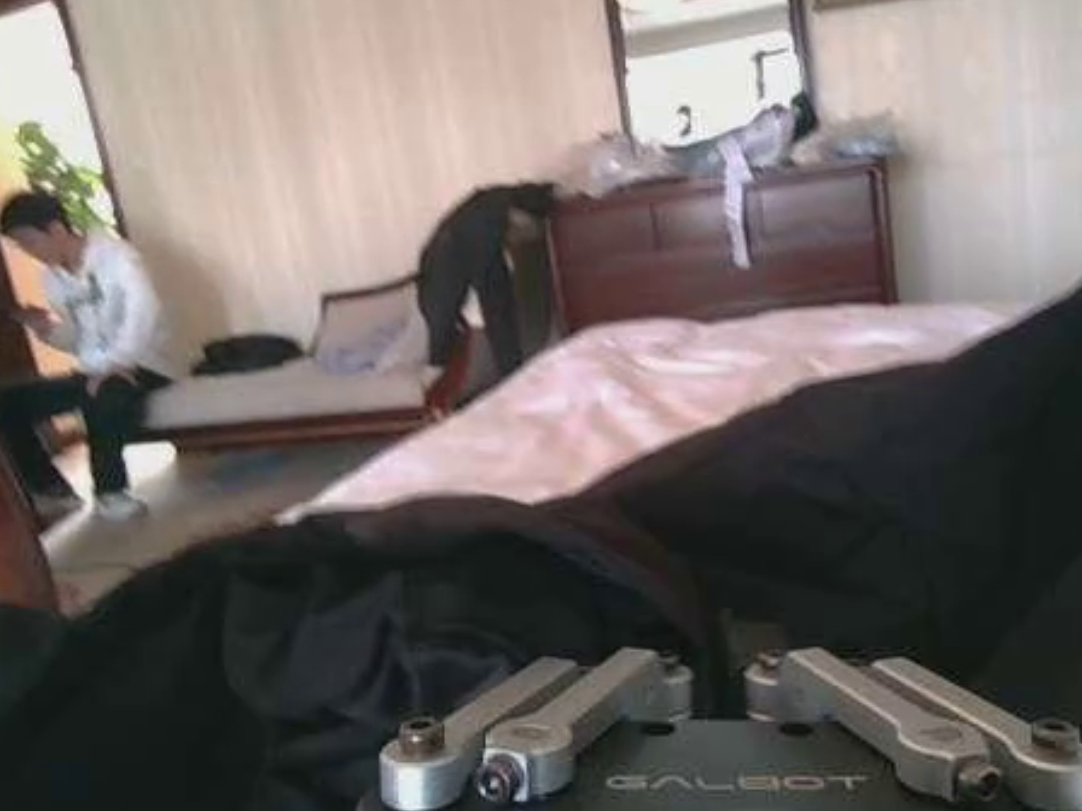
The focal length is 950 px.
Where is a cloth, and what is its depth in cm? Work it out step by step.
Position in the image: (107, 307)
Endpoints: (85, 248), (115, 367)
Apparent size = sqrt((115 - 85)^2 + (367 - 248)^2) = 123 px
Physical size: about 45.9 cm
Depth = focal length * physical size / apparent size = 950 * 45.9 / 123 = 354.5 cm
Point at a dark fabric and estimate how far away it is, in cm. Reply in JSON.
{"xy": [114, 413], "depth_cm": 346.5}
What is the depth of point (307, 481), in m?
3.566
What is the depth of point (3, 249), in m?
4.555
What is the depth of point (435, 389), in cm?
322.4
